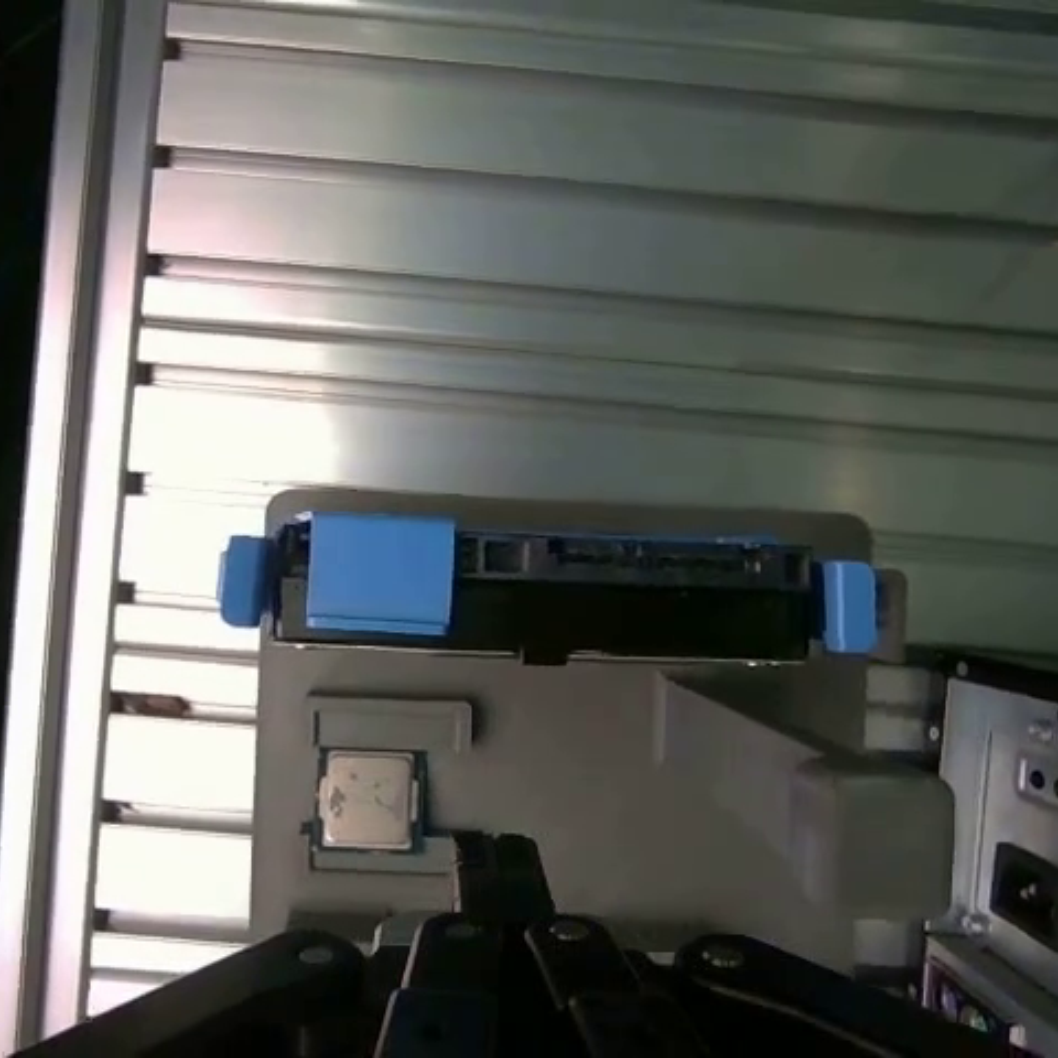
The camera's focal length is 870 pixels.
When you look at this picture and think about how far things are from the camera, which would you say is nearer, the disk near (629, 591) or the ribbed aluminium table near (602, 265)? The disk is closer.
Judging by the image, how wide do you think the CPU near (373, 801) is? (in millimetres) roughly 37 millimetres
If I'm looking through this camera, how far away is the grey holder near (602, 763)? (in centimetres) Somewhere near 31 centimetres.
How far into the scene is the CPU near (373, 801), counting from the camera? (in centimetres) The CPU near (373, 801) sits about 30 centimetres away.
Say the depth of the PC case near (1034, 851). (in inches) Approximately 11 inches.
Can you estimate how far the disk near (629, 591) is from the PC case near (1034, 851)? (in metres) ~0.22 metres
